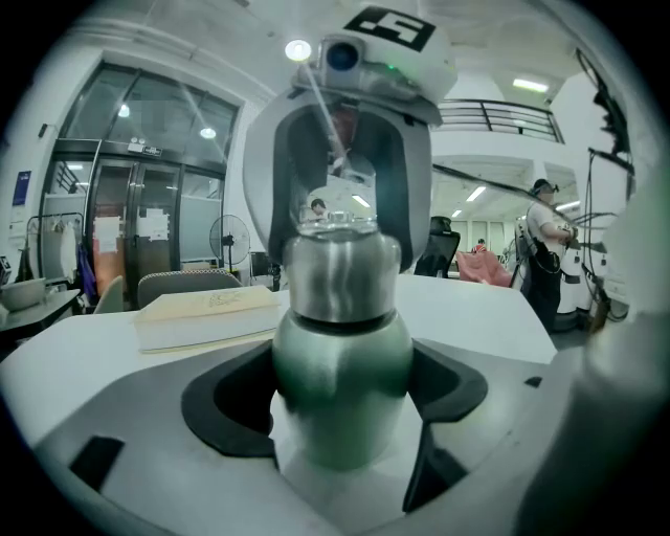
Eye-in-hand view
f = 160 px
**Say whether the steel lid at [342, 271] is located less than 0.03 m from the camera that shot this. Write 1 for yes and 0 for no.**
0

**How much distance separates the camera from the spot at [204, 264] (m)? No need to be exact. Number only.**
2.3

**How far away does the spot at [471, 206] sit from the point where this was shot (m)? No need to be exact. Number only.**
3.6

